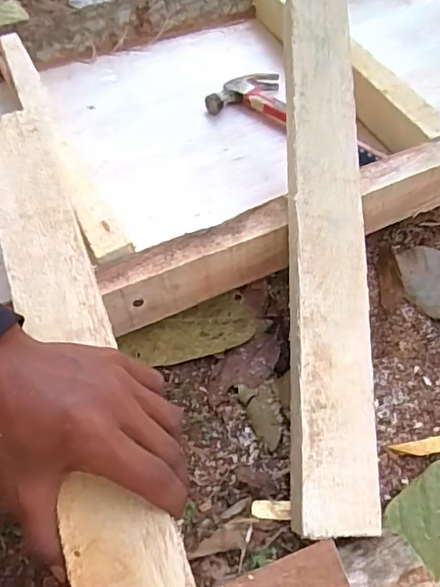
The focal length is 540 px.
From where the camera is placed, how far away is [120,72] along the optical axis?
0.725 meters

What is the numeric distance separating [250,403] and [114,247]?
184mm

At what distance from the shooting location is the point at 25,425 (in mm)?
304

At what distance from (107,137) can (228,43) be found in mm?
263

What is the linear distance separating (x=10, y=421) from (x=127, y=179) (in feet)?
1.207

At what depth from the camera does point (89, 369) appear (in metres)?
0.327

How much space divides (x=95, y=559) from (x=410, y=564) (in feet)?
0.673

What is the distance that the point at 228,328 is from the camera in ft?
1.772

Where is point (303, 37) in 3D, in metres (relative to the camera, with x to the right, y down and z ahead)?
(0.082, -0.252, 0.515)

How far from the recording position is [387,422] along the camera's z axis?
1.548ft

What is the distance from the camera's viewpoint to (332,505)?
1.269ft

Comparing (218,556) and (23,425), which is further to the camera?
(218,556)

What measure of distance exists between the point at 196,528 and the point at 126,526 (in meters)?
0.122

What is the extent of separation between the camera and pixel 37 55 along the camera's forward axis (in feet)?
2.407

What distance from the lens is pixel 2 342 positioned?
0.321 m

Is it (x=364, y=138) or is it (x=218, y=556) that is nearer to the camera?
(x=218, y=556)

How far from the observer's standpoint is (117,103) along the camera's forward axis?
0.689 metres

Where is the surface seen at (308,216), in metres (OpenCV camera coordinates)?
(0.075, -0.065, 0.451)

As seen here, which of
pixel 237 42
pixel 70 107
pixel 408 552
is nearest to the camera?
pixel 408 552

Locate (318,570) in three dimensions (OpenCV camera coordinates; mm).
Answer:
(60, 167, 333)

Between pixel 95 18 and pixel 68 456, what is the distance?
637 millimetres

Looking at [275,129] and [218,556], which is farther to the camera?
[275,129]

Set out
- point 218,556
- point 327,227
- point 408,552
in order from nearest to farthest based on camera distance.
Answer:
point 408,552 → point 218,556 → point 327,227
